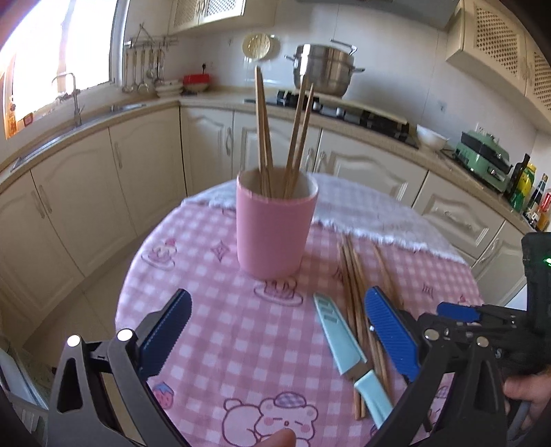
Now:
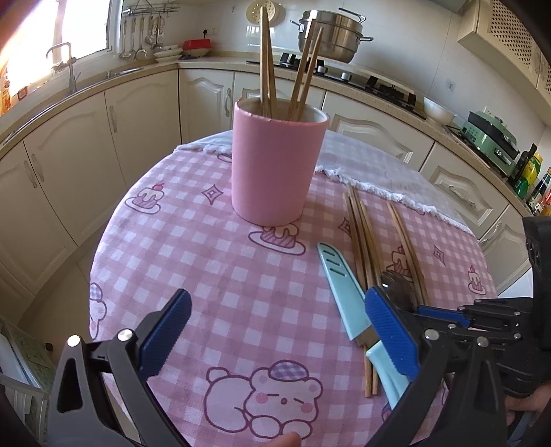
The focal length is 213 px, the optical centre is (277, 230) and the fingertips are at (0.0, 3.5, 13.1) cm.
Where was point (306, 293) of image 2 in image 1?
[304, 337]
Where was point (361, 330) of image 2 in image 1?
[350, 366]
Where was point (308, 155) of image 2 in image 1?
[302, 224]
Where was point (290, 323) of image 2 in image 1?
[290, 362]
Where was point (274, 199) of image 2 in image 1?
[275, 261]
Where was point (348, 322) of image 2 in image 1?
[339, 360]
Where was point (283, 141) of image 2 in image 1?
[280, 218]
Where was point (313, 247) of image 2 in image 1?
[309, 297]
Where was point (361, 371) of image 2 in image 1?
[350, 398]
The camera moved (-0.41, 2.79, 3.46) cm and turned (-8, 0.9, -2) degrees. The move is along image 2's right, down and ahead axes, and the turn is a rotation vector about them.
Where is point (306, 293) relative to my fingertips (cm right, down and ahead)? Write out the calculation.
In image 1: (304, 337)
Lens distortion: too large to triangulate
Depth by eye ≈ 17.1 cm
Right of the camera ≈ 2.4 cm
Down from the camera ≈ 5.3 cm
Offset = (right, down, depth) − fingertips = (2.4, 5.3, 17.1) − (0.0, 3.5, 13.1) = (2.4, 1.8, 4.0) cm
Is that point where the fingertips would close? no
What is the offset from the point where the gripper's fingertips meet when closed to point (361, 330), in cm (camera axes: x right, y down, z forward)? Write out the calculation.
In image 1: (350, 366)
Lens distortion: too large to triangulate
Depth by eye ≈ 14.4 cm
Right of the camera ≈ 6.5 cm
Down from the camera ≈ 7.9 cm
Offset = (right, down, depth) − fingertips = (6.5, 7.9, 14.4) − (0.0, 3.5, 13.1) = (6.5, 4.4, 1.3) cm
Is that point where the fingertips would close? no
